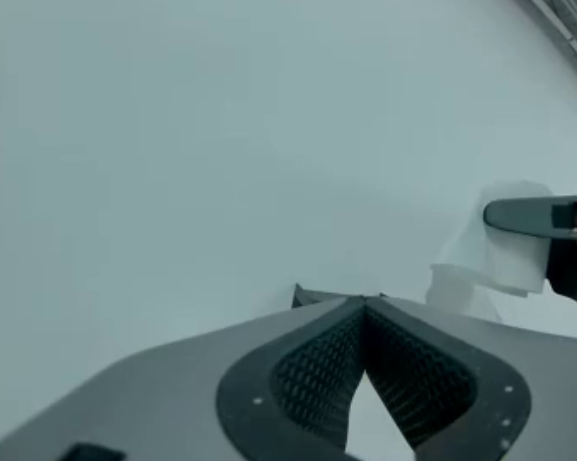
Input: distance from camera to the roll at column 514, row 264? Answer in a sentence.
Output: The roll at column 514, row 264 appears at a camera distance of 0.178 m.
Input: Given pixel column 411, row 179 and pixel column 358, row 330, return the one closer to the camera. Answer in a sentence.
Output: When pixel column 411, row 179 and pixel column 358, row 330 are compared by distance to the camera, the closer is pixel column 358, row 330.
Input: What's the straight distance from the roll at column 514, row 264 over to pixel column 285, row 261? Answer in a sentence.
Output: The roll at column 514, row 264 and pixel column 285, row 261 sit about 0.336 m from each other.
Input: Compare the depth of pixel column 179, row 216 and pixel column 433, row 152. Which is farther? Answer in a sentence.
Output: Comparing pixel column 179, row 216 with pixel column 433, row 152, the object at greater depth is pixel column 433, row 152.
